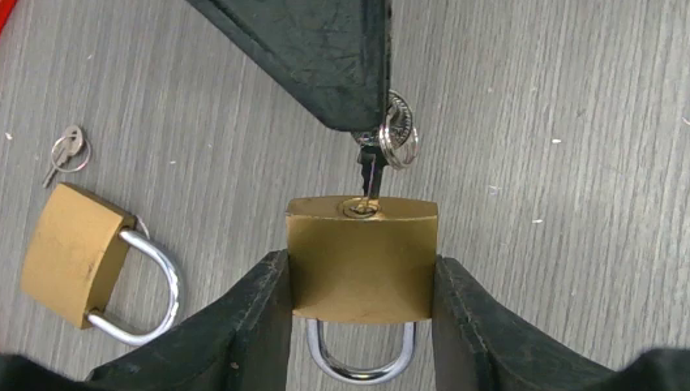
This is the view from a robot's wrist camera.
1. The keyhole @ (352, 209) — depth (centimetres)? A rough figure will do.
Roughly 14 centimetres from the viewpoint.
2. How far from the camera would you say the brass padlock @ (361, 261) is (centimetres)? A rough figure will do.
It's about 13 centimetres away.
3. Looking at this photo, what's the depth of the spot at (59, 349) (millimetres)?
About 327 millimetres from the camera.
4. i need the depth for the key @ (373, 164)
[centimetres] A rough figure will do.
About 14 centimetres.
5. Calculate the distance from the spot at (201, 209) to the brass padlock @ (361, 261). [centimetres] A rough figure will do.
Looks like 18 centimetres.
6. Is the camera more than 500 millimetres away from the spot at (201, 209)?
no
